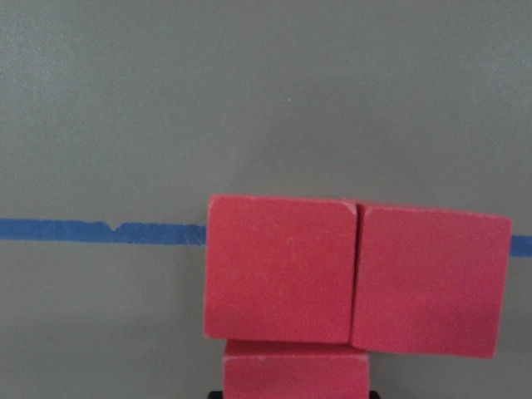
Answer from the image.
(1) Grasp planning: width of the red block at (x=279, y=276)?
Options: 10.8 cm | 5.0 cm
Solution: 5.0 cm
